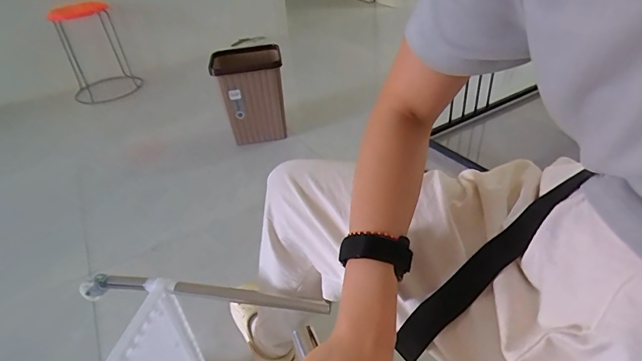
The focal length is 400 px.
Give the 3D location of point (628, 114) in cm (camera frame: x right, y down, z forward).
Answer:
(15.2, -3.2, 19.5)

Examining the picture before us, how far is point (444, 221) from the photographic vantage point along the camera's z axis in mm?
418

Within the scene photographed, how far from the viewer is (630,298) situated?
0.246m

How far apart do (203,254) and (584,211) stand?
3.586 ft

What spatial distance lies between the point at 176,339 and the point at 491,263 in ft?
1.903

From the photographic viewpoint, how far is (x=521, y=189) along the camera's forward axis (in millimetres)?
395

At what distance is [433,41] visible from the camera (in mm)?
307

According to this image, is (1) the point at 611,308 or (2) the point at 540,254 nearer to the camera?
(1) the point at 611,308

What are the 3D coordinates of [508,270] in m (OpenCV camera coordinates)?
(0.165, 0.079, 0.348)

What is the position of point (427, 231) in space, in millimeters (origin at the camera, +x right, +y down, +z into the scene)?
(112, 54, 421)

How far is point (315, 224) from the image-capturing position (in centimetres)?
49.8

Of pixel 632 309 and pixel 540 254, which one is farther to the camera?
pixel 540 254

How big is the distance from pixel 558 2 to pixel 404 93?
0.170 meters

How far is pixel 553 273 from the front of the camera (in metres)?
0.312

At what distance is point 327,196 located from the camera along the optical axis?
49.7 cm

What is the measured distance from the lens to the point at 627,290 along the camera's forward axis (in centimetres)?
24.9

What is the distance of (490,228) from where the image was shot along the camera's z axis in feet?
1.246

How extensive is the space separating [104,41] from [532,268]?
249.1 cm

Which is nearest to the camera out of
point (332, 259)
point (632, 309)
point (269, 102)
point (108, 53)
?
point (632, 309)

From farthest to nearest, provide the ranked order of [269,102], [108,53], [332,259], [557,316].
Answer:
[108,53]
[269,102]
[332,259]
[557,316]

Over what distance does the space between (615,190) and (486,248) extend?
0.381ft

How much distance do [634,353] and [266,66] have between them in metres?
1.370

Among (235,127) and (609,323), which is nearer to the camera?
(609,323)
